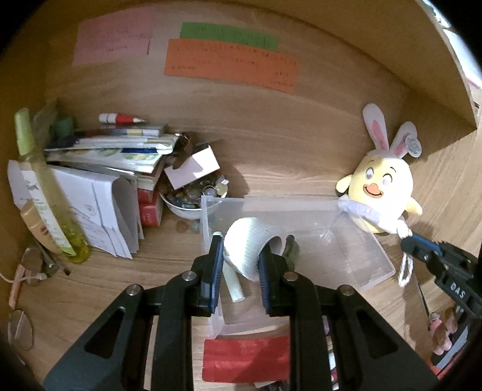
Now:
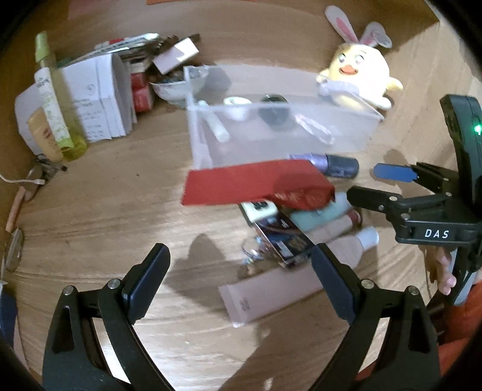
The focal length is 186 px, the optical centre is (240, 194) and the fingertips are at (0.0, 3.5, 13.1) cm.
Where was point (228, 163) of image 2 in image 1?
[243, 330]
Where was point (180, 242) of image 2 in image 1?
out of view
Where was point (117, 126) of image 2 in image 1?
[122, 249]
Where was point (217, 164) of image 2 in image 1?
[232, 332]
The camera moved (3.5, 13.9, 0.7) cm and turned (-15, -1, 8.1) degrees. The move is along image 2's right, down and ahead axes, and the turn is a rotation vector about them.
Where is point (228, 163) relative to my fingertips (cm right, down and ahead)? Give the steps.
In image 1: (243, 330)
Lens distortion: too large to triangulate
Estimated depth ~ 19.7 cm
Right of the camera = (x - centre x) * depth / focal length = (228 - 240) * 19.7 / 186 = -1.3 cm
Down from the camera = (y - centre y) * depth / focal length = (163 - 194) * 19.7 / 186 = -3.3 cm
From the fingertips = (right, down, depth) - fingertips = (-1.3, -3.3, 19.7) - (0.0, 3.5, 13.1) = (-1.3, -6.8, 6.6) cm
If I closed now, would that point be between the fingertips? no
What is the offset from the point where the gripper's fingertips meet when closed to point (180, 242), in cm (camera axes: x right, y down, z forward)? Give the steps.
In image 1: out of view, so can't triangulate
Estimated depth ~ 14.5 cm
Right of the camera ~ -5.0 cm
Down from the camera ~ 4.0 cm
From the fingertips = (right, down, depth) - fingertips = (-5.0, 4.0, 14.5) - (0.0, 3.5, 13.1) = (-5.0, 0.5, 1.4) cm
If I closed now, would that point be between the fingertips? maybe
